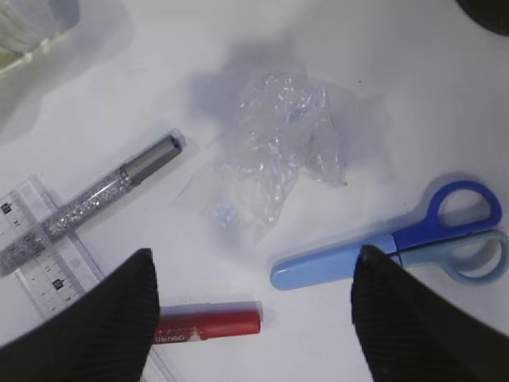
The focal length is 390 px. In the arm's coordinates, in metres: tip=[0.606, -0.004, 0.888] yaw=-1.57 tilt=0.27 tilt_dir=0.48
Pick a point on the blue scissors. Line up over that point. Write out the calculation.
Blue scissors: pixel (428, 242)
Going straight down, the gripper lands at: (270, 189)
Error right in the image: about 0.081 m
Error up in the image: about -0.023 m
Image right, in the arm's axes = (cos(yaw), sin(yaw)) = (cos(-1.57), sin(-1.57)) = (0.001, -1.000)
Image up, in the arm's axes = (-sin(yaw), cos(yaw)) = (1.000, 0.001)
Move = error right * image right + error up * image up = 0.081 * (0.001, -1.000) + (-0.023) * (1.000, 0.001) = (-0.023, -0.081) m
Target = tip + move = (0.606, -0.004) + (-0.023, -0.081) = (0.583, -0.085) m
Distance to move = sqrt((-0.023)^2 + (-0.081)^2) = 0.084 m
Lined up to begin with (within 0.02 m)? 0.084 >= 0.02, so no
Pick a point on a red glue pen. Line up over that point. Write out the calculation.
Red glue pen: pixel (183, 328)
Going straight down, the gripper lands at: (270, 189)
Error right in the image: about -0.046 m
Error up in the image: about -0.075 m
Image right, in the arm's axes = (cos(yaw), sin(yaw)) = (cos(-1.57), sin(-1.57)) = (0.001, -1.000)
Image up, in the arm's axes = (-sin(yaw), cos(yaw)) = (1.000, 0.001)
Move = error right * image right + error up * image up = -0.046 * (0.001, -1.000) + (-0.075) * (1.000, 0.001) = (-0.075, 0.046) m
Target = tip + move = (0.606, -0.004) + (-0.075, 0.046) = (0.531, 0.042) m
Distance to move = sqrt((-0.075)^2 + 0.046^2) = 0.088 m
Lined up to begin with (within 0.02 m)? 0.088 >= 0.02, so no
